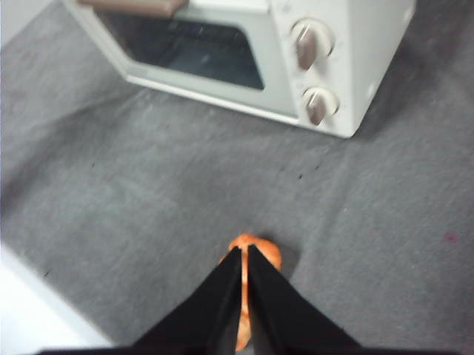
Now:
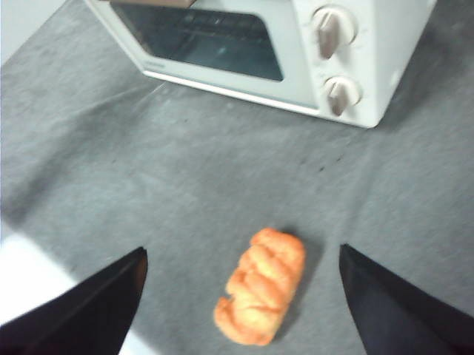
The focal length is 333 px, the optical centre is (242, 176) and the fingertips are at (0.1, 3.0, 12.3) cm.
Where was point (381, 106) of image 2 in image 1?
[357, 117]
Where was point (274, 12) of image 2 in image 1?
[255, 24]
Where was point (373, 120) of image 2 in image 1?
[349, 130]
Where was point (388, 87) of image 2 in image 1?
[364, 99]
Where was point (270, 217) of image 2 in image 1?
[249, 223]
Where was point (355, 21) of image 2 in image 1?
[332, 34]
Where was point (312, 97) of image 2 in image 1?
[291, 107]
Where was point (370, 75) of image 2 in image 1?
[347, 86]
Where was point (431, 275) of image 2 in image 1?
[401, 281]
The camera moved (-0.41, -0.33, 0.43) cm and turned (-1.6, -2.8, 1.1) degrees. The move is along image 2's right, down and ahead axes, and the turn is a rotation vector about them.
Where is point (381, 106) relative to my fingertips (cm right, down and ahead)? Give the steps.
In image 1: (357, 117)
Lens distortion: small
Corrected for the turn = (357, 117) rotated by (1.6, 2.8, -1.1) degrees = (375, 104)
Shift in x = 375 − 381 = -6 px, too small to triangulate
Depth by eye ≈ 32.4 cm
Right of the camera = (x − centre x) × depth / focal length = (381 − 242) × 32.4 / 333 = 13.5 cm
Down from the camera = (y − centre y) × depth / focal length = (106 − 176) × 32.4 / 333 = -6.8 cm
Offset = (right, down, depth) − fingertips = (13.5, -6.8, 32.4) − (0.1, 3.0, 12.3) = (13.4, -9.8, 20.1) cm
Would closing now pinch that exact spot? no
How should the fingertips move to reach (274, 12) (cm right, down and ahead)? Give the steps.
In image 1: (255, 24)
Lens distortion: small
Corrected for the turn = (255, 24) rotated by (1.6, 2.8, -1.1) degrees = (269, 12)
Shift in x = 269 − 274 = -5 px, too small to triangulate
Depth by eye ≈ 27.8 cm
Right of the camera = (x − centre x) × depth / focal length = (274 − 242) × 27.8 / 333 = 2.7 cm
Down from the camera = (y − centre y) × depth / focal length = (12 − 176) × 27.8 / 333 = -13.7 cm
Offset = (right, down, depth) − fingertips = (2.7, -13.7, 27.8) − (0.1, 3.0, 12.3) = (2.6, -16.7, 15.5) cm
Would closing now pinch that exact spot? no
